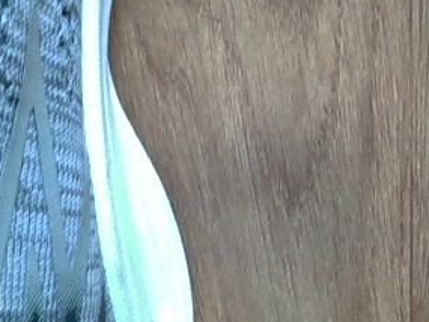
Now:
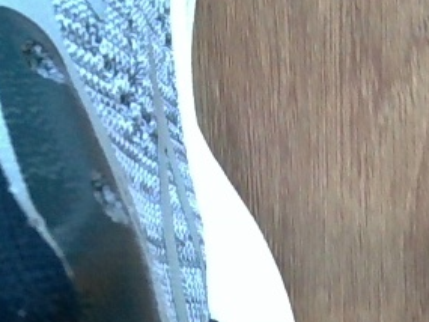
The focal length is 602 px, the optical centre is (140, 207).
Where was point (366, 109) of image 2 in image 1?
[281, 216]
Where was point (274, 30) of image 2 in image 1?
[190, 157]
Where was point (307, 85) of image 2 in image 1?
[227, 201]
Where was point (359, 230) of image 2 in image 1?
[292, 318]
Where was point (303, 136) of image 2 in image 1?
[230, 244]
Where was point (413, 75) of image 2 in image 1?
[316, 186]
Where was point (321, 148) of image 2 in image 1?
[248, 252]
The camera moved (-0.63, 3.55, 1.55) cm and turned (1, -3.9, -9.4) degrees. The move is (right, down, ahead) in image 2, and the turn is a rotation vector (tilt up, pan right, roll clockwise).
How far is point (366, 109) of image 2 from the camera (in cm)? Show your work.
In image 1: (281, 216)
Lens distortion: small
Corrected for the turn = (281, 216) rotated by (-1, 3.9, 9.4) degrees = (321, 253)
Shift in y = 253 − 109 = 144 px
Pixels from centre = 253 − 207 = 46 px
Depth = (focal length × move down − pixels from centre × move ahead) ÷ shift = (602 × 3.55 − 46 × 1.55) ÷ 144 = (2137.1 − 71.3) ÷ 144 = 2065.8 ÷ 144 = 14.3 cm
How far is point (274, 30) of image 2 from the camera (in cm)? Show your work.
In image 1: (190, 157)
Lens distortion: small
Corrected for the turn = (190, 157) rotated by (-1, 3.9, 9.4) degrees = (238, 179)
Shift in y = 179 − 30 = 149 px
Pixels from centre = 179 − 207 = -28 px
Depth = (focal length × move down − pixels from centre × move ahead) ÷ shift = (602 × 3.55 − (-28) × 1.55) ÷ 149 = (2137.1 − (-43.4)) ÷ 149 = 2180.5 ÷ 149 = 14.6 cm
